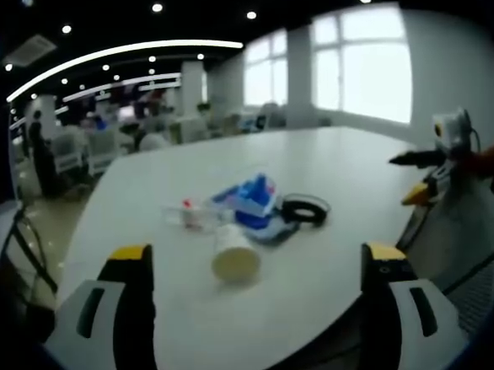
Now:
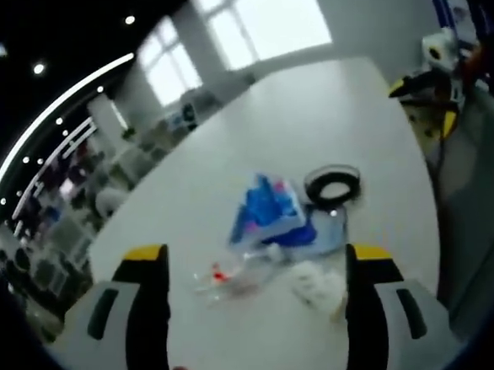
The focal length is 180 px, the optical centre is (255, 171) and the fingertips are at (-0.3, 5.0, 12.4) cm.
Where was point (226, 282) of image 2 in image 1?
[187, 209]
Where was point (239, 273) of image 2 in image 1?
[197, 210]
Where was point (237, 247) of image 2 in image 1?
[212, 204]
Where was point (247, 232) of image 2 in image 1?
[227, 200]
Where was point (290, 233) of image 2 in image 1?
[249, 215]
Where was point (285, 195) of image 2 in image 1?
[268, 196]
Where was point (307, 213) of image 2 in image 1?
[272, 212]
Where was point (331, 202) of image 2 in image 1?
[293, 216]
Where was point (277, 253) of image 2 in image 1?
[229, 219]
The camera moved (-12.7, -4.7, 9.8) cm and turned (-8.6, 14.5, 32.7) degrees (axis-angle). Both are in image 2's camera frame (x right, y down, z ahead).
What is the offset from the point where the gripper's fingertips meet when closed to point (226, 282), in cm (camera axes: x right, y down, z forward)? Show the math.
Match in image 1: (187, 209)
Lens distortion: noticeable, but triangulation still works here
Corrected for the turn = (187, 209) rotated by (8.6, -14.5, -32.7) degrees = (163, 232)
Shift in x = 163 - 226 = -63 px
Pixels from centre = 163 - 255 = -92 px
Depth = (focal length × move right - pixels from centre × move ahead) / shift = (180 × (-12.7) - (-92) × 9.8) / (-63) = (-2286 - (-901.6)) / (-63) = -1384.4 / (-63) = 22.0 cm
Right of the camera ≈ -4.2 cm
Down from the camera ≈ 16.0 cm
Offset = (right, down, depth) - fingertips = (-4.2, 16.0, 22.0) - (-0.3, 5.0, 12.4) = (-3.9, 11.0, 9.6) cm
Would closing now pinch that exact spot? no
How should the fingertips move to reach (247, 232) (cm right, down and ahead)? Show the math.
Match in image 1: (227, 200)
Lens distortion: small
Corrected for the turn = (227, 200) rotated by (8.6, -14.5, -32.7) degrees = (195, 199)
Shift in x = 195 - 247 = -52 px
Pixels from centre = 195 - 255 = -60 px
Depth = (focal length × move right - pixels from centre × move ahead) / shift = (180 × (-12.7) - (-60) × 9.8) / (-52) = (-2286 - (-588)) / (-52) = -1698 / (-52) = 32.7 cm
Right of the camera ≈ -1.5 cm
Down from the camera ≈ 11.5 cm
Offset = (right, down, depth) - fingertips = (-1.5, 11.5, 32.7) - (-0.3, 5.0, 12.4) = (-1.2, 6.5, 20.3) cm
Would closing now pinch that exact spot? no
